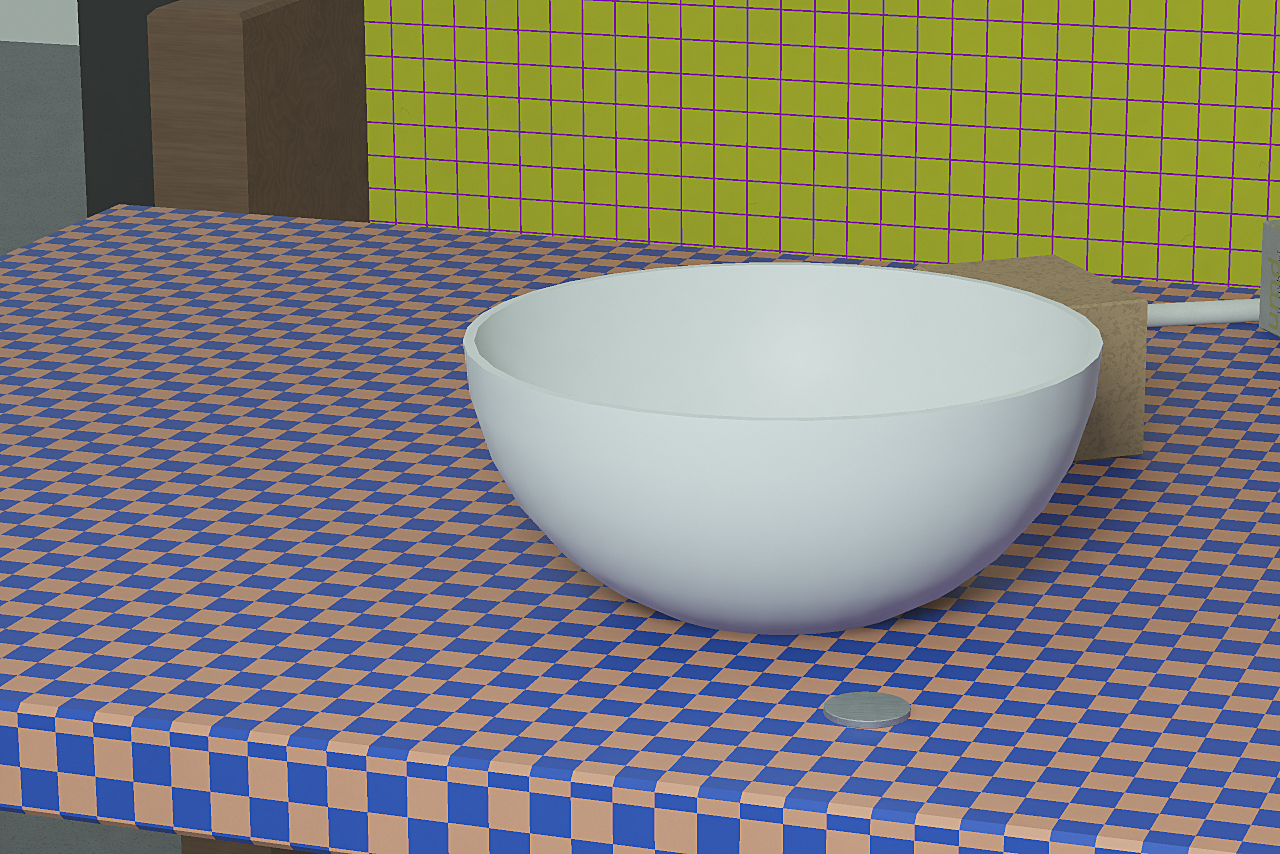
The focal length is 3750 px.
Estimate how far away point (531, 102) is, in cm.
173.3
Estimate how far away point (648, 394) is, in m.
1.076
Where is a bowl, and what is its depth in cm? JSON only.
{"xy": [782, 483], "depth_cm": 92.9}
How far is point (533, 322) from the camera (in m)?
1.050
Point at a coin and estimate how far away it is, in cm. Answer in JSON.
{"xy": [867, 710], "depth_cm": 92.6}
